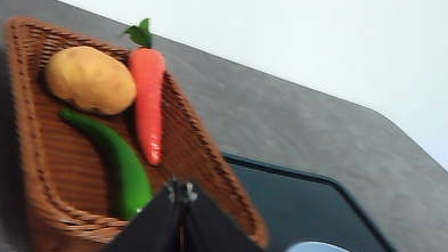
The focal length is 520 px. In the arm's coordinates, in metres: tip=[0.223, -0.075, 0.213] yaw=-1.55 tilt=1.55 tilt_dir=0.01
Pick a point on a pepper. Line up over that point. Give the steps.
Pepper: pixel (114, 161)
Going straight down, the gripper lands: below the picture
Offset right in the picture ≈ 0.016 m
Offset up in the picture ≈ 0.283 m
Picture right, in the arm's axes = (cos(yaw), sin(yaw)) = (cos(-1.55), sin(-1.55)) = (0.021, -1.000)
Picture up, in the arm's axes = (-sin(yaw), cos(yaw)) = (1.000, 0.021)
Move = offset right × picture right + offset up × picture up = 0.016 × (0.021, -1.000) + 0.283 × (1.000, 0.021) = (0.283, -0.010) m
Goal = tip + move = (0.223, -0.075) + (0.283, -0.010) = (0.506, -0.085) m
Length of the move = √(0.283² + (-0.010)²) = 0.283 m
Lined up already (within 0.02 m)? 0.283 ≥ 0.02, so no
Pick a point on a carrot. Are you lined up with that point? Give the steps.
Carrot: pixel (148, 104)
Going straight down, the gripper lands: below the picture
Offset right in the picture ≈ 0.032 m
Offset up in the picture ≈ 0.381 m
Picture right, in the arm's axes = (cos(yaw), sin(yaw)) = (cos(-1.55), sin(-1.55)) = (0.021, -1.000)
Picture up, in the arm's axes = (-sin(yaw), cos(yaw)) = (1.000, 0.021)
Move = offset right × picture right + offset up × picture up = 0.032 × (0.021, -1.000) + 0.381 × (1.000, 0.021) = (0.382, -0.024) m
Goal = tip + move = (0.223, -0.075) + (0.382, -0.024) = (0.605, -0.099) m
Length of the move = √(0.382² + (-0.024)²) = 0.383 m
Lined up (within 0.02 m)? 0.383 ≥ 0.02, so no
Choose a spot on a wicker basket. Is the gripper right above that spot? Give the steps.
Wicker basket: pixel (54, 195)
Going straight down, the gripper lands: below the picture
Offset right in the picture ≈ -0.022 m
Offset up in the picture ≈ 0.165 m
Picture right, in the arm's axes = (cos(yaw), sin(yaw)) = (cos(-1.55), sin(-1.55)) = (0.021, -1.000)
Picture up, in the arm's axes = (-sin(yaw), cos(yaw)) = (1.000, 0.021)
Move = offset right × picture right + offset up × picture up = -0.022 × (0.021, -1.000) + 0.165 × (1.000, 0.021) = (0.165, 0.025) m
Goal = tip + move = (0.223, -0.075) + (0.165, 0.025) = (0.388, -0.050) m
Length of the move = √(0.165² + 0.025²) = 0.167 m
Lined up (within 0.02 m)? 0.167 ≥ 0.02, so no
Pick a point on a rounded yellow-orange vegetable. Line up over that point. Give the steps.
Rounded yellow-orange vegetable: pixel (90, 78)
Going straight down, the gripper lands: below the picture
Offset right in the picture ≈ -0.032 m
Offset up in the picture ≈ 0.363 m
Picture right, in the arm's axes = (cos(yaw), sin(yaw)) = (cos(-1.55), sin(-1.55)) = (0.021, -1.000)
Picture up, in the arm's axes = (-sin(yaw), cos(yaw)) = (1.000, 0.021)
Move = offset right × picture right + offset up × picture up = -0.032 × (0.021, -1.000) + 0.363 × (1.000, 0.021) = (0.362, 0.040) m
Goal = tip + move = (0.223, -0.075) + (0.362, 0.040) = (0.585, -0.035) m
Length of the move = √(0.362² + 0.040²) = 0.364 m
Lined up already (within 0.02 m)? 0.364 ≥ 0.02, so no
